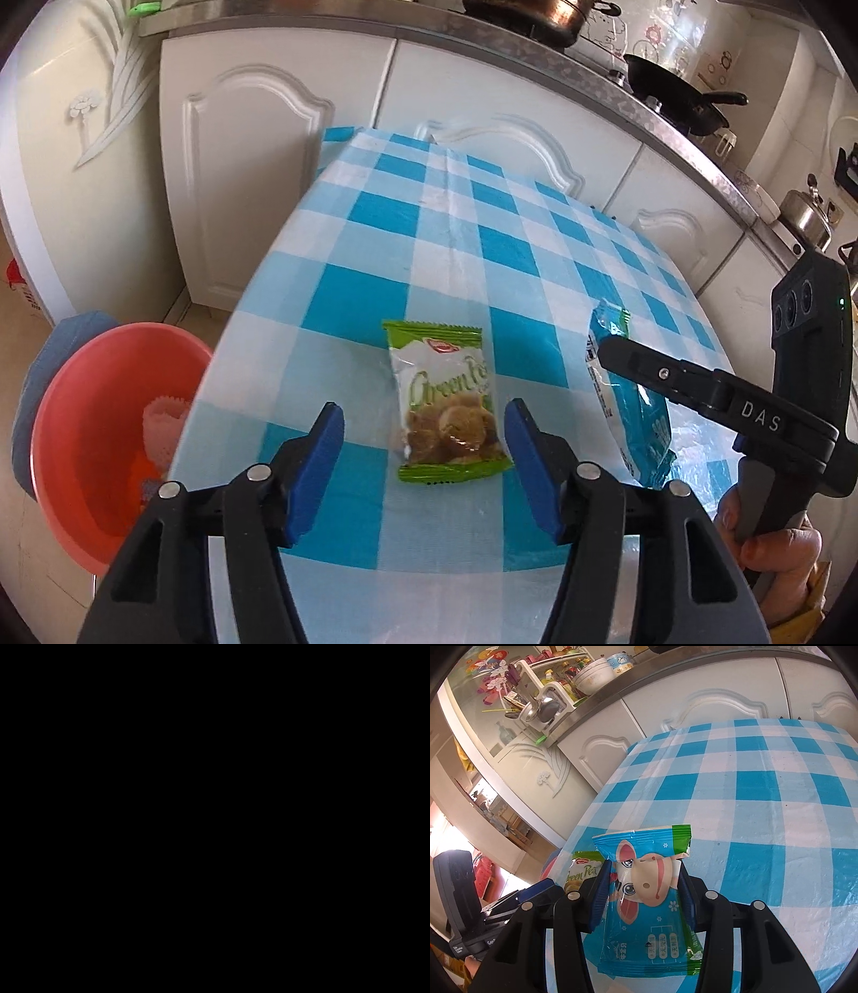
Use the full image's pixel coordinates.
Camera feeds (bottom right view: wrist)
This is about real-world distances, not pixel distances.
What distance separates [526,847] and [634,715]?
263.9 centimetres

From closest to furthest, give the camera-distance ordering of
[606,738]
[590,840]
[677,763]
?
[590,840]
[677,763]
[606,738]

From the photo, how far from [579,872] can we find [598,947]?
9.0cm

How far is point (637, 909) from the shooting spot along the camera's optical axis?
0.320 feet

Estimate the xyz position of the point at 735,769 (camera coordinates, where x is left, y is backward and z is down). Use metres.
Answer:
(-0.125, -0.194, -0.074)

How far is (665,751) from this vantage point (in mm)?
319

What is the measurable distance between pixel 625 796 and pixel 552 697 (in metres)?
0.496

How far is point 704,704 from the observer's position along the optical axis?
0.962 ft

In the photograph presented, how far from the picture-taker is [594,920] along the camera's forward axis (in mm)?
72

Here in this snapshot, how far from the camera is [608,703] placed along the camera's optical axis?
0.369 meters

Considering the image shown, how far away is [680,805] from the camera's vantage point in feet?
0.665

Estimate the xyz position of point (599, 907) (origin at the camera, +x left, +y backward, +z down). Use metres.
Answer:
(0.026, -0.083, 0.048)

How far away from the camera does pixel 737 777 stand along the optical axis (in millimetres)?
185

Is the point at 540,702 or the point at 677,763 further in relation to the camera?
the point at 540,702

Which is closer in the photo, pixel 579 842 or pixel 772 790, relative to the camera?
pixel 772 790

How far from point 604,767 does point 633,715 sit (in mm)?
266

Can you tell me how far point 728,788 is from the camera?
182 millimetres
